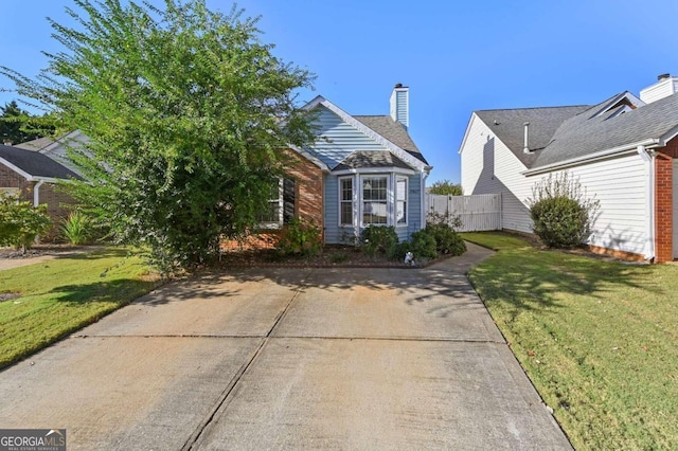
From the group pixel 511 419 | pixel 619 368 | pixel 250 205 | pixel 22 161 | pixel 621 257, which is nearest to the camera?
pixel 511 419

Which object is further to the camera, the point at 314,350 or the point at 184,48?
the point at 184,48

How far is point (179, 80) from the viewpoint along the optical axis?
6.70 meters

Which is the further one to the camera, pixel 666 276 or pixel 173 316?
pixel 666 276

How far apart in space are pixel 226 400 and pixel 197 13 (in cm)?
795

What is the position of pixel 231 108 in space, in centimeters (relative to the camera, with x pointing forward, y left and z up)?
(665, 217, 236)

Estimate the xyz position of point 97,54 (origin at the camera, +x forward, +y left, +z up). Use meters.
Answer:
(6.46, 4.72, 3.35)

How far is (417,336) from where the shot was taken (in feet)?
14.3

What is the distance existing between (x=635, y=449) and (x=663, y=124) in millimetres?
10512

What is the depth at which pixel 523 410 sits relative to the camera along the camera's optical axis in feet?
9.17

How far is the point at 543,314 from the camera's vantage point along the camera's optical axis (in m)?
4.96

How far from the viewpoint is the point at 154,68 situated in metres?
6.46

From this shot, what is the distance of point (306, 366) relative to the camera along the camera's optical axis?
3.57 m

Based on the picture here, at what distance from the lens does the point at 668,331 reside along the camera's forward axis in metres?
4.29

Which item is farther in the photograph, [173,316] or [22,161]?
[22,161]

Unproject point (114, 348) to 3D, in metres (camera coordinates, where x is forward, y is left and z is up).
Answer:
(4.08, 2.77, -1.53)

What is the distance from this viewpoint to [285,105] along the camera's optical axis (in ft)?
28.1

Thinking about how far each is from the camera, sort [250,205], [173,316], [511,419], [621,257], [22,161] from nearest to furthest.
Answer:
1. [511,419]
2. [173,316]
3. [250,205]
4. [621,257]
5. [22,161]

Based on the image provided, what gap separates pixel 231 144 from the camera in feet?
21.7

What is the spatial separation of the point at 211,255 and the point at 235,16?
230 inches

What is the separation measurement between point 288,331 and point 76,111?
605cm

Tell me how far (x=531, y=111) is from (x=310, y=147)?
1611cm

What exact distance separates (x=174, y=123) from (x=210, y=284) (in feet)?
11.0
